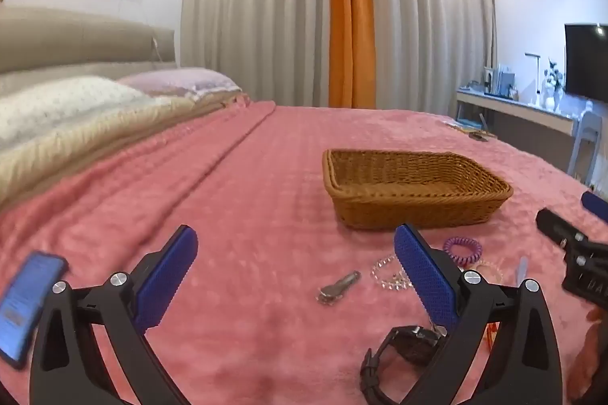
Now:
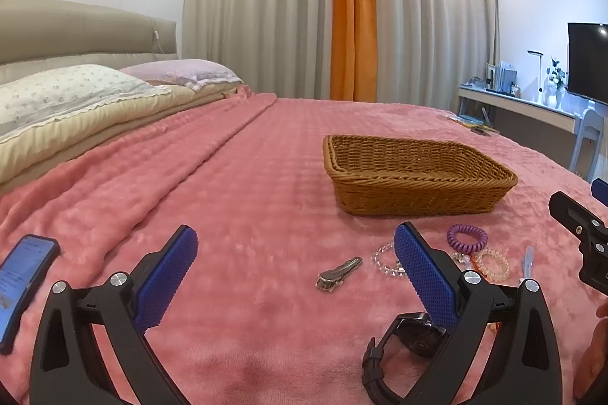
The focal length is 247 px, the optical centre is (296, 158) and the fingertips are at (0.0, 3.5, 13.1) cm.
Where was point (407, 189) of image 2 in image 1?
[405, 205]
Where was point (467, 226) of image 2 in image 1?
[462, 238]
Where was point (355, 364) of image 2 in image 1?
[354, 372]
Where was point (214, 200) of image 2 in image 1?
[217, 216]
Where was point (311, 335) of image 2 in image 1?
[313, 345]
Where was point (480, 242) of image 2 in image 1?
[475, 254]
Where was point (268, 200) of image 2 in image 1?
[270, 216]
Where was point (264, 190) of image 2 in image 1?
[266, 205]
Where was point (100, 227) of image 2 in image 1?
[107, 244]
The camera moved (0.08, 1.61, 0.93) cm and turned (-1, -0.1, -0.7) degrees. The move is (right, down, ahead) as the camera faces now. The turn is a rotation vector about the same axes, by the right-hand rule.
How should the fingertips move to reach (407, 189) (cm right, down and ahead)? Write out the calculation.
Same point in image 1: (405, 205)
Lens distortion: too large to triangulate
Depth ≈ 25.2 cm
Right of the camera ≈ 12.3 cm
Down from the camera ≈ 3.4 cm
Offset = (right, down, depth) − fingertips = (12.3, 3.4, 25.2) − (0.0, 3.5, 13.1) = (12.3, -0.1, 12.1) cm
If I closed now, would that point be between the fingertips? no
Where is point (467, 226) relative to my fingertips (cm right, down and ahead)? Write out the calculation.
Same point in image 1: (462, 238)
Lens distortion: too large to triangulate
Depth ≈ 24.3 cm
Right of the camera ≈ 21.1 cm
Down from the camera ≈ 8.4 cm
Offset = (right, down, depth) − fingertips = (21.1, 8.4, 24.3) − (0.0, 3.5, 13.1) = (21.1, 4.9, 11.2) cm
If I closed now, would that point be between the fingertips? no
